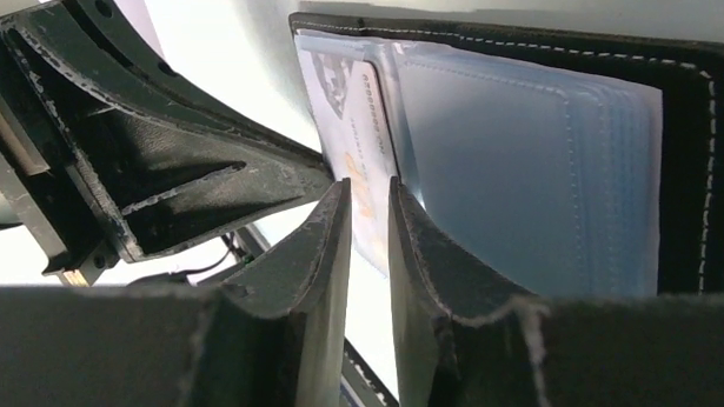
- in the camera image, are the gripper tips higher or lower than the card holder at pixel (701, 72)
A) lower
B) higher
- A
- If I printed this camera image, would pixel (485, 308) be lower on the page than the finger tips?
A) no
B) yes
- B
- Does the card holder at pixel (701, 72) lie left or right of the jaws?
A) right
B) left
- A
